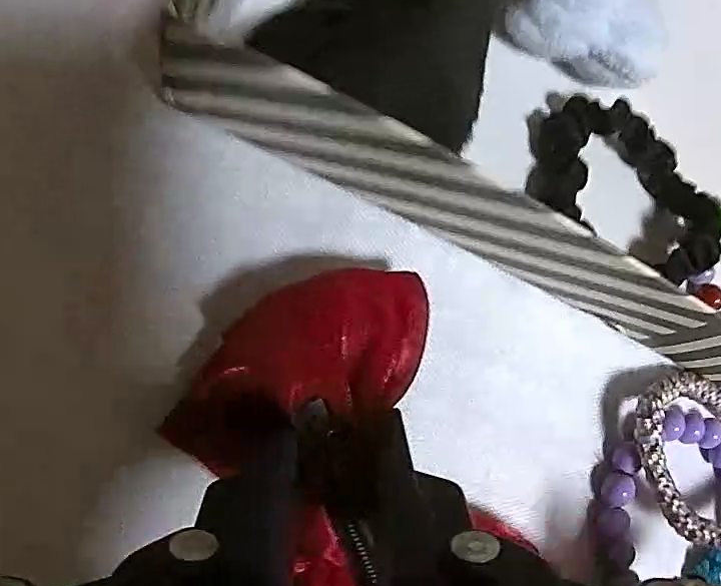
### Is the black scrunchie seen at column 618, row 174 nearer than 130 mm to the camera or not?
no

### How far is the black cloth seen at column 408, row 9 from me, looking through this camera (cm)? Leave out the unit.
13.1

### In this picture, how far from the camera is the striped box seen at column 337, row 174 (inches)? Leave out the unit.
5.8

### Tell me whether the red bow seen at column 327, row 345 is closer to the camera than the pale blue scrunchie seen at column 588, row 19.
yes

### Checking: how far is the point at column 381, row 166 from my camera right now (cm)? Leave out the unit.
13.6

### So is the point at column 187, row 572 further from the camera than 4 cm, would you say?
yes

